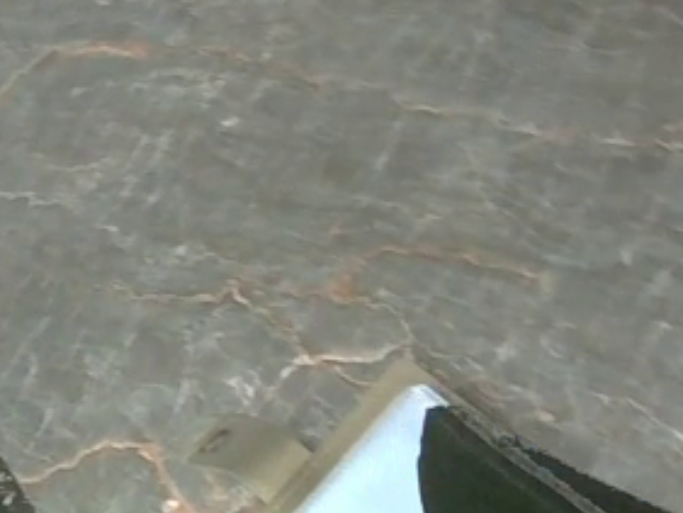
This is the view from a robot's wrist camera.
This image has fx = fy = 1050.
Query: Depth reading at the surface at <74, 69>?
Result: approx. 50.9 cm
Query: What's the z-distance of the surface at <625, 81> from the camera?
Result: approx. 34.6 cm
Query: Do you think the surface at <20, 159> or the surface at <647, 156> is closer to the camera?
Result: the surface at <647, 156>
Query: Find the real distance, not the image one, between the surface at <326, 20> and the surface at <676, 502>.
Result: approx. 23.6 cm
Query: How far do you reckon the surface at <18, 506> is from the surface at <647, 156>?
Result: approx. 24.9 cm
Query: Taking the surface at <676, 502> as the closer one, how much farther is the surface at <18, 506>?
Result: approx. 10.8 cm
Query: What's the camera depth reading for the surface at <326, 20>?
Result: approx. 43.0 cm
